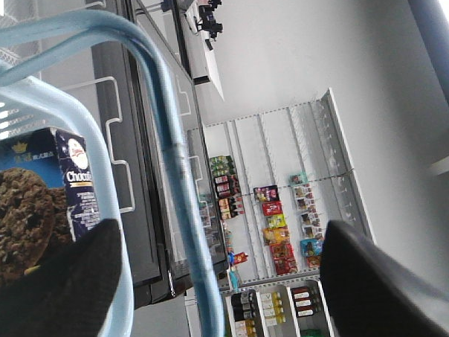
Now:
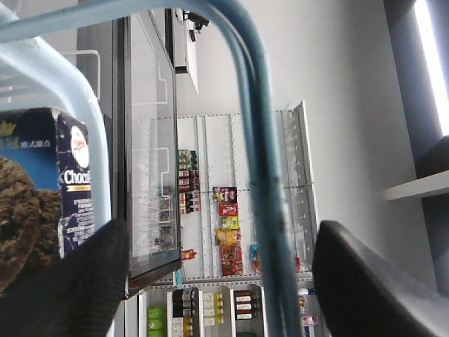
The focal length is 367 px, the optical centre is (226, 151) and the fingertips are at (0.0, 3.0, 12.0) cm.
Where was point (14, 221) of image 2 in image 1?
[36, 214]
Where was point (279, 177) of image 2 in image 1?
[178, 143]
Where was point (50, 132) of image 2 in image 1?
[51, 145]
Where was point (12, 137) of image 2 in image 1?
[26, 153]
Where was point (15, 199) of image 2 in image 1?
[34, 197]
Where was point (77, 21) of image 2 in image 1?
[59, 56]
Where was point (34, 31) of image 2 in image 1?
[24, 73]
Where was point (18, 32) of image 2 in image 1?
[15, 76]
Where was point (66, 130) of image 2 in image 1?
[64, 142]
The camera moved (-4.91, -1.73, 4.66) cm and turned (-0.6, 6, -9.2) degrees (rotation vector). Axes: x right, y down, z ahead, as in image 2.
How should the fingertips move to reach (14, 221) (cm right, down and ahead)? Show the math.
Same point in image 1: (36, 214)
Lens distortion: small
Corrected for the turn = (36, 214) rotated by (0.6, -6, 9.2) degrees = (-23, 178)
Disparity in y = 178 - 221 = -43 px
Pixels from centre = 178 - 151 = 27 px
Depth = (focal length · move down - pixels from centre · move ahead) / disparity = (367 · (-1.73) - 27 · 4.66) / (-43) = (-634.91 - 125.82) / (-43) = -760.73 / (-43) = 17.7 cm
Right of the camera = (x - centre x) · depth / focal length = (14 - 226) · 17.7 / 367 = -10.2 cm
Down from the camera = (y - centre y) · depth / focal length = (221 - 151) · 17.7 / 367 = 3.4 cm
Offset = (right, down, depth) - fingertips = (-10.2, 3.4, 17.7) - (0.0, 3.0, 12.0) = (-10.2, 0.4, 5.7) cm
If I closed now, would that point be between the fingertips? no
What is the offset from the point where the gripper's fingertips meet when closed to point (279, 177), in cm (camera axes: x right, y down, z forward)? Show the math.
Same point in image 1: (178, 143)
Lens distortion: small
Corrected for the turn = (178, 143) rotated by (0.6, -6, 9.2) degrees = (141, 128)
Disparity in x = 141 - 279 = -138 px
Pixels from centre = 141 - 226 = -85 px
Depth = (focal length · move right - pixels from centre · move ahead) / disparity = (367 · (-4.91) - (-85) · 4.66) / (-138) = (-1801.97 - (-396.1)) / (-138) = -1405.87 / (-138) = 10.2 cm
Right of the camera = (x - centre x) · depth / focal length = (279 - 226) · 10.2 / 367 = 1.5 cm
Down from the camera = (y - centre y) · depth / focal length = (177 - 151) · 10.2 / 367 = 0.7 cm
Offset = (right, down, depth) - fingertips = (1.5, 0.7, 10.2) - (0.0, 3.0, 12.0) = (1.5, -2.3, -1.8) cm
If I closed now, would that point be between the fingertips? no
